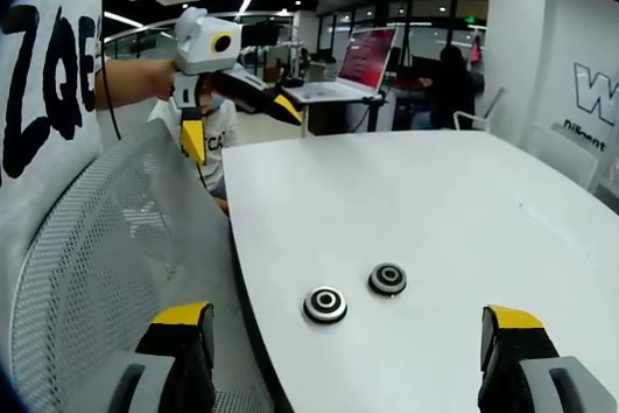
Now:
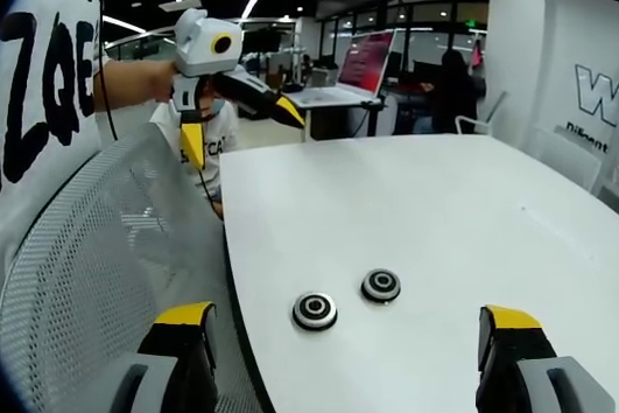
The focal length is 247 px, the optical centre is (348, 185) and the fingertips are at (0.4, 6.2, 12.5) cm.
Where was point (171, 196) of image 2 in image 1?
[177, 192]
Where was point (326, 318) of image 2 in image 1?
[336, 311]
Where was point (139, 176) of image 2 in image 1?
[141, 173]
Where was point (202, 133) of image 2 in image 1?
[202, 129]
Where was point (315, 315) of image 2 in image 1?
[326, 309]
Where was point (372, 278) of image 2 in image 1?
[379, 272]
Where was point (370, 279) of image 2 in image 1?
[377, 273]
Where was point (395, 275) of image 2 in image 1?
[402, 269]
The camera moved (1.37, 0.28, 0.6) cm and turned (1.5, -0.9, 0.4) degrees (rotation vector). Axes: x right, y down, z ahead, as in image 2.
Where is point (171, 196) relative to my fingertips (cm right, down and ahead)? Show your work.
In image 1: (177, 192)
Lens distortion: too large to triangulate
Depth by eye ≈ 24.3 cm
Right of the camera ≈ -21.4 cm
Down from the camera ≈ 1.4 cm
From the fingertips = (right, down, depth) - fingertips = (-21.4, 1.4, 24.3) - (0.4, 6.2, 12.5) = (-21.8, -4.8, 11.8) cm
Between the fingers? no
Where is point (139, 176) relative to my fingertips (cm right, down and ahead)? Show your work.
In image 1: (141, 173)
Lens distortion: too large to triangulate
Depth by eye ≈ 18.9 cm
Right of the camera ≈ -21.9 cm
Down from the camera ≈ -0.9 cm
From the fingertips = (right, down, depth) - fingertips = (-21.9, -0.9, 18.9) - (0.4, 6.2, 12.5) = (-22.3, -7.1, 6.4) cm
Between the fingers? no
